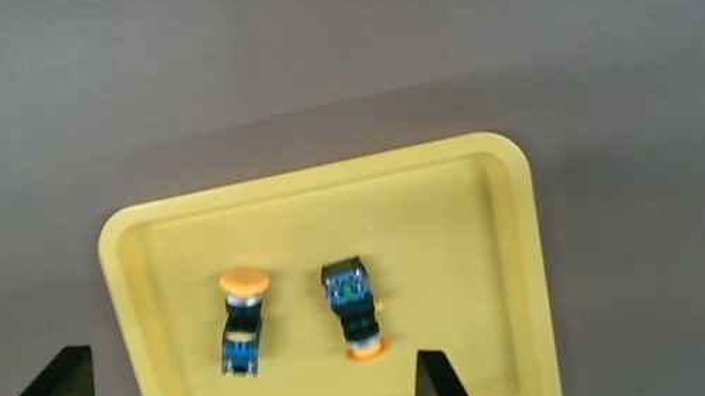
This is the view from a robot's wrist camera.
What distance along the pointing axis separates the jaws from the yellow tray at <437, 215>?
27.4 centimetres
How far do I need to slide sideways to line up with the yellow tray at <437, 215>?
12.6 centimetres right
